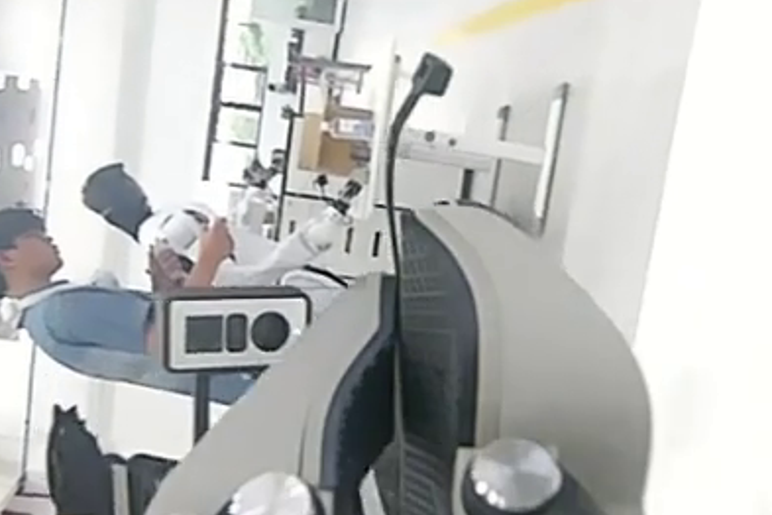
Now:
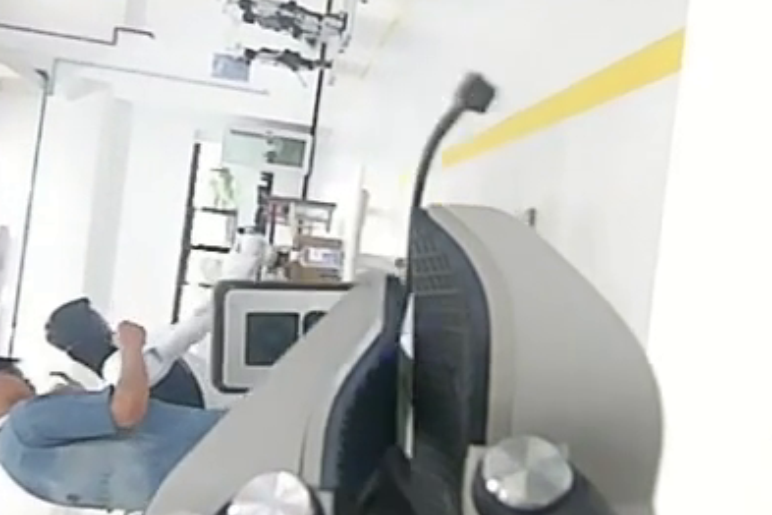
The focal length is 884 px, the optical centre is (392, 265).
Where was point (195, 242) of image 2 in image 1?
[225, 99]
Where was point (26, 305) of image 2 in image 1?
[60, 161]
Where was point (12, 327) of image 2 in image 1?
[47, 181]
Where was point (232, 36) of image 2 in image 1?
out of view
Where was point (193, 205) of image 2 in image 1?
[223, 60]
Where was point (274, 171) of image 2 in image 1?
[304, 28]
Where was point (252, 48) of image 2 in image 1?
out of view
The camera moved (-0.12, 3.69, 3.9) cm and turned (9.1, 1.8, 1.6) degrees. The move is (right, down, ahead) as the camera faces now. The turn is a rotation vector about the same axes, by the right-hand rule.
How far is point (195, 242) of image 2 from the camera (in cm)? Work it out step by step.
Same point in image 1: (225, 99)
Lens distortion: small
With the camera's turn undone = (225, 99) rotated by (-9.1, -1.8, -1.6) degrees = (196, 246)
Disparity in y = 246 - 242 = 4 px, too small to triangulate
Depth: about 706.1 cm
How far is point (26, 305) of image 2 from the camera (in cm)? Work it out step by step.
Same point in image 1: (60, 161)
Lens distortion: small
With the camera's turn undone = (60, 161) rotated by (-9.1, -1.8, -1.6) degrees = (29, 311)
Disparity in y = 311 - 305 = 6 px, too small to triangulate
Depth: about 709.1 cm
